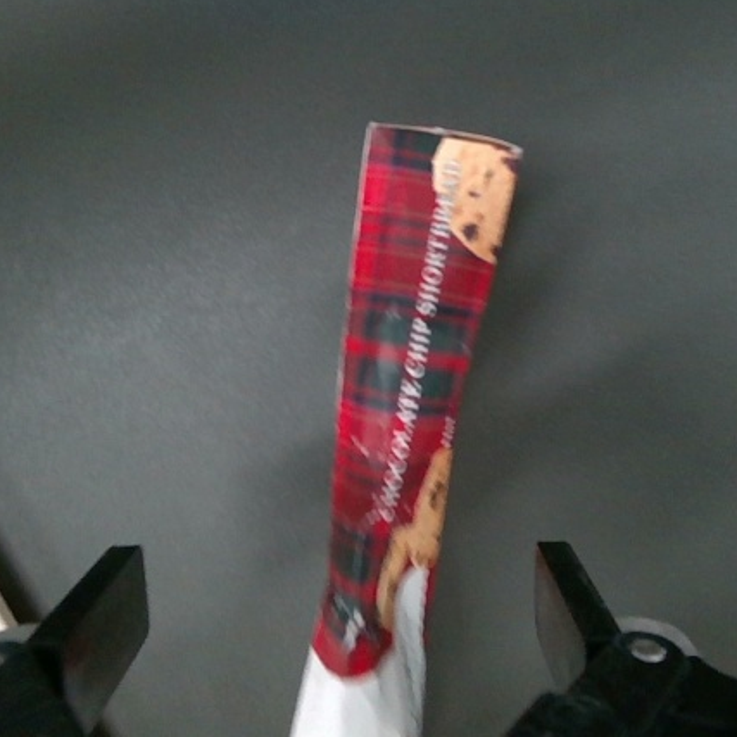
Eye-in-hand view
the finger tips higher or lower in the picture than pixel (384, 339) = lower
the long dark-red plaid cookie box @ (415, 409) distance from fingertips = 39 millimeters
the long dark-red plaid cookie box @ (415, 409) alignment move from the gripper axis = 20 millimeters to the right, 30 millimeters up
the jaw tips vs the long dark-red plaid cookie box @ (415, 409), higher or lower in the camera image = lower
